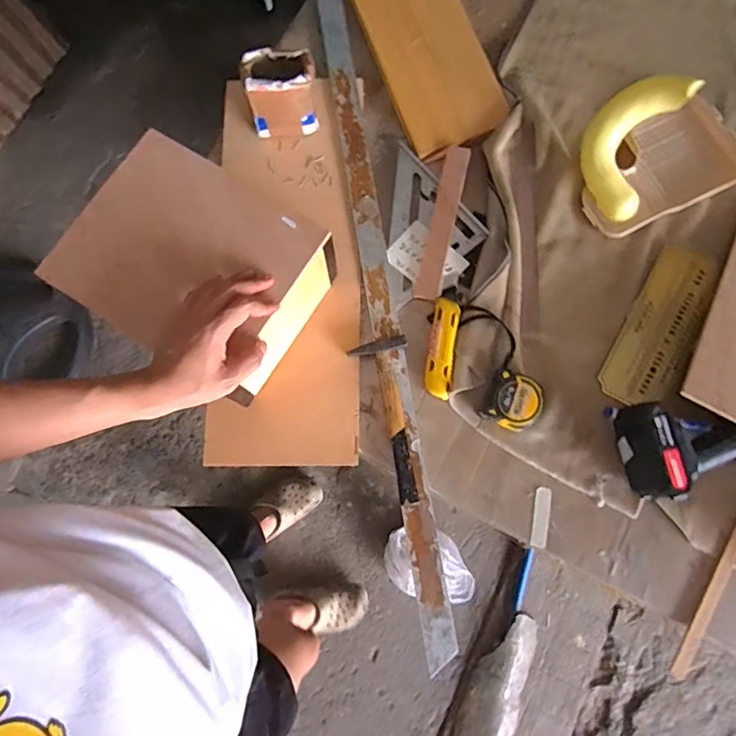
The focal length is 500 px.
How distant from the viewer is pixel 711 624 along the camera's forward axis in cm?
59.0

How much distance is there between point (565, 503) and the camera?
0.615 metres

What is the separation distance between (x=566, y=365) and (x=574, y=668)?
3.357 ft

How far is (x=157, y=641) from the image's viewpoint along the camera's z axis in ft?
1.137

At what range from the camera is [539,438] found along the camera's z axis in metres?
0.630

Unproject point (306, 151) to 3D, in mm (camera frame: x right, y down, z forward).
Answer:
(-86, -306, 707)

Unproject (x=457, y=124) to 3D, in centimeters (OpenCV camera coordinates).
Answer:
(12.5, -34.0, 69.7)

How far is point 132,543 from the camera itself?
43.3cm

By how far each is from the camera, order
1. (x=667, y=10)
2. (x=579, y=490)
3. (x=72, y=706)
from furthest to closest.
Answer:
(x=667, y=10), (x=579, y=490), (x=72, y=706)

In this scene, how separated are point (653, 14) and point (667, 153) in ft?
0.715

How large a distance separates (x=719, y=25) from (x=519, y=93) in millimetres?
318

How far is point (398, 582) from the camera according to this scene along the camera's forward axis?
128.9 cm

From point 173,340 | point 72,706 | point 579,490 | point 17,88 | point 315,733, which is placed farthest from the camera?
point 17,88

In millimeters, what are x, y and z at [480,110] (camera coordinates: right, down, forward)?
(158, -361, 701)

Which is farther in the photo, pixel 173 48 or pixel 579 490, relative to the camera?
pixel 173 48

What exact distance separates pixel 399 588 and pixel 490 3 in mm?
1250

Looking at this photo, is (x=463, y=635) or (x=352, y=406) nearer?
(x=352, y=406)

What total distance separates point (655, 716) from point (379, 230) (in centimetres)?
139.2

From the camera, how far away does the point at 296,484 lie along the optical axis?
1.320 meters

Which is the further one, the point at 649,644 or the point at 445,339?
the point at 649,644

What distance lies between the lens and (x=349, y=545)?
1.334 metres

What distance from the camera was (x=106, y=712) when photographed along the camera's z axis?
0.942 feet

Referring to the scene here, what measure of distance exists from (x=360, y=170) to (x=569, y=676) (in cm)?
131.1
